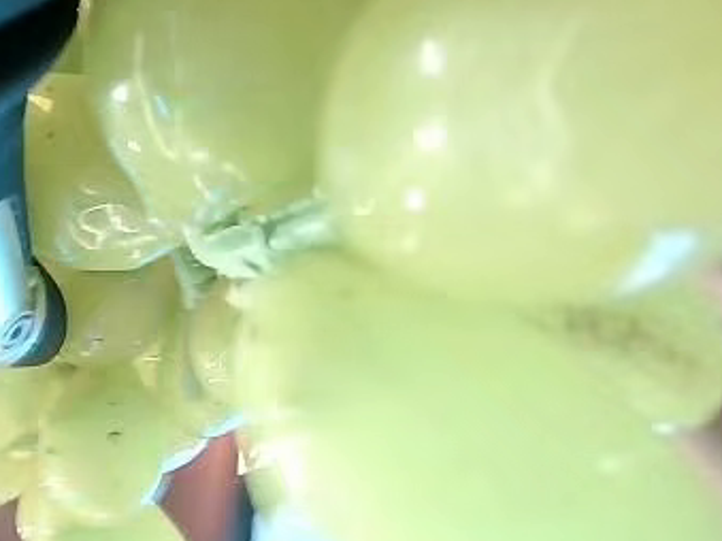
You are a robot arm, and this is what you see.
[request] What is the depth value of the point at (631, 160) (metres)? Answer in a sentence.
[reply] The camera is separated from the point at (631, 160) by 0.059m.
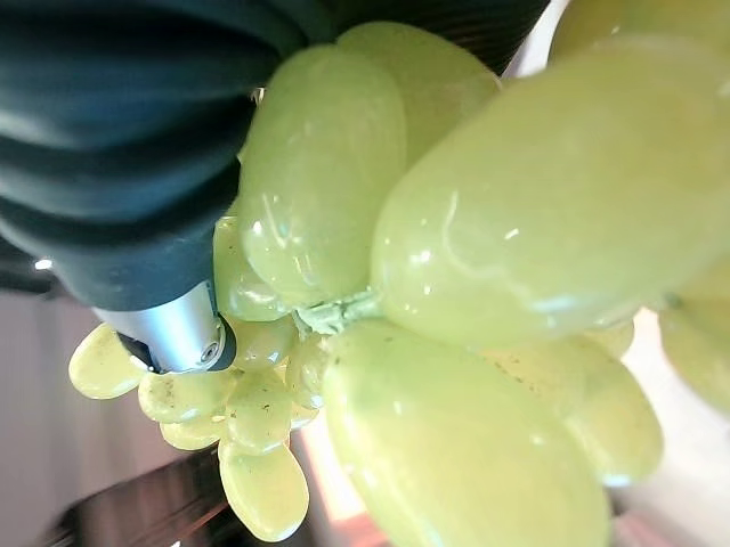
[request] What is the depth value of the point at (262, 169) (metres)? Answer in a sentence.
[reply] The camera is separated from the point at (262, 169) by 0.061m.
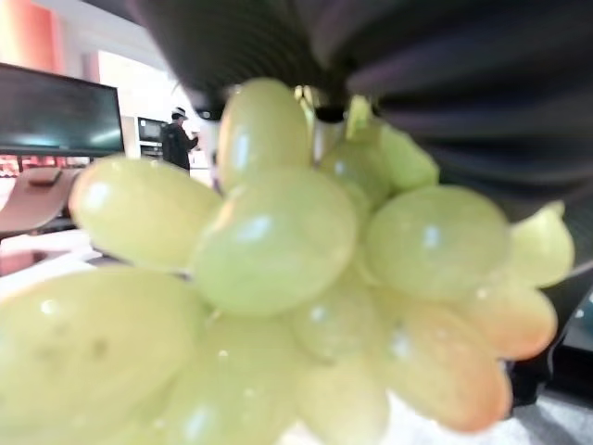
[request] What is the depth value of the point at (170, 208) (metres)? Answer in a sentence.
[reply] The camera is separated from the point at (170, 208) by 0.072m.
